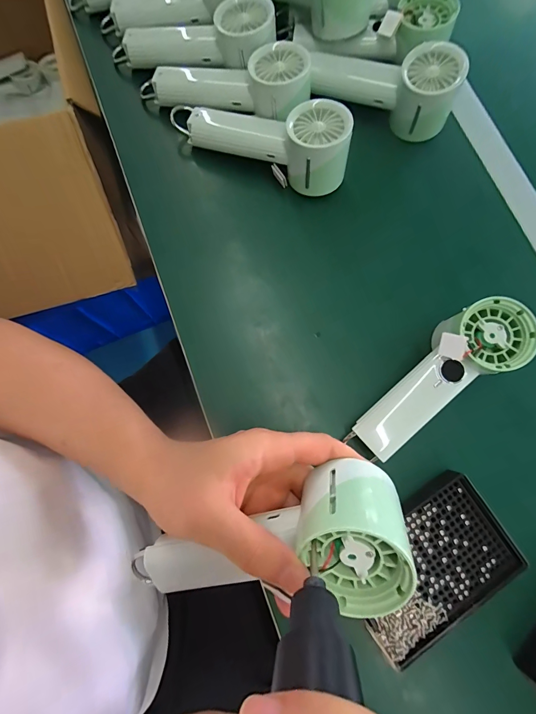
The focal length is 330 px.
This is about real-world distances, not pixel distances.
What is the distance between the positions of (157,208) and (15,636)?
0.415 metres

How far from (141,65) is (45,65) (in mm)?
513

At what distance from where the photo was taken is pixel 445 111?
1.170 feet

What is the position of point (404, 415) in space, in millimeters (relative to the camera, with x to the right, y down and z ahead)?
(119, 51, 288)

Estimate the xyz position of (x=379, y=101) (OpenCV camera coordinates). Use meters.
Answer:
(0.125, -0.288, 0.369)

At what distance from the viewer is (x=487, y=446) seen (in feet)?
1.087

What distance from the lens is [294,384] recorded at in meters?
0.326

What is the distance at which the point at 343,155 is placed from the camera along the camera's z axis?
12.48 inches

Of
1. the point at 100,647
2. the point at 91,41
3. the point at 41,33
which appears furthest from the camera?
the point at 41,33

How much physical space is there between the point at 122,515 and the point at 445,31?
1.973 feet

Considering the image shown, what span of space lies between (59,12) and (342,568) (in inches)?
33.96

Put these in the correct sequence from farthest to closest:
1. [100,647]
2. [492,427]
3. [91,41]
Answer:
[91,41]
[492,427]
[100,647]

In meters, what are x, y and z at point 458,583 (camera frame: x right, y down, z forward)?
(0.161, 0.191, 0.276)

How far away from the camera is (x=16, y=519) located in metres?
0.223

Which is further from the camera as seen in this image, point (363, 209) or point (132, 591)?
point (363, 209)

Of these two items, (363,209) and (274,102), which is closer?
(274,102)

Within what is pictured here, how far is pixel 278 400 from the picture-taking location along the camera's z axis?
12.75 inches

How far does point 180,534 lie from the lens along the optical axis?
0.579 feet

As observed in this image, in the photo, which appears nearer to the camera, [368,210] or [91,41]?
[368,210]

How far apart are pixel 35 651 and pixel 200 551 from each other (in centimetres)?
11.9

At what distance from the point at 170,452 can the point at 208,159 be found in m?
0.333

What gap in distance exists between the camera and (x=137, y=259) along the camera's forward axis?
2.332ft

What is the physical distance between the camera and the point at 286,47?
0.330 meters
